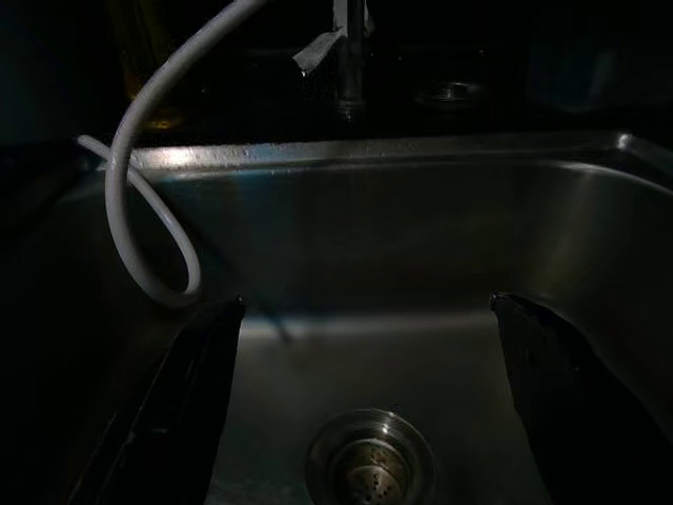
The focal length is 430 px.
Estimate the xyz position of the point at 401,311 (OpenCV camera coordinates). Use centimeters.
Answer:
(7.1, 7.3, 46.8)

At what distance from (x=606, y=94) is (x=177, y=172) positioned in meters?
0.403

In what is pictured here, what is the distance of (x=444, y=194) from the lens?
40.0 centimetres

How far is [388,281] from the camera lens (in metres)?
0.449

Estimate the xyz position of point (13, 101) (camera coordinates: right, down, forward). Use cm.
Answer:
(-25.9, -11.5, 33.8)

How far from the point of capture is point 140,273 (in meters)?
0.256

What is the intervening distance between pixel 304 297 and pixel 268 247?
0.071 meters

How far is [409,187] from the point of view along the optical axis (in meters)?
0.396

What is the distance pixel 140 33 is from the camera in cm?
36.2

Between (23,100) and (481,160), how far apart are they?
15.39 inches

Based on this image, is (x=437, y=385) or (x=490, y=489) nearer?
(x=490, y=489)

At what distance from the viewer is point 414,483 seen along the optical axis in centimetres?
35.2

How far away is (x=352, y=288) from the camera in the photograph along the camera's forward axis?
453mm

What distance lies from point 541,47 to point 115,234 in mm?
406

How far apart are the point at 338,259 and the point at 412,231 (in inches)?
3.15

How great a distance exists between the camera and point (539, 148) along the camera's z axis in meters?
0.398

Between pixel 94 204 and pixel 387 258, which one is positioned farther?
pixel 387 258

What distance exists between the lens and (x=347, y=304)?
463 mm

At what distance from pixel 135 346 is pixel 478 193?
0.365 metres

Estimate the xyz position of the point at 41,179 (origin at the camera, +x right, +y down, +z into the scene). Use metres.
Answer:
(-0.243, -0.054, 0.347)
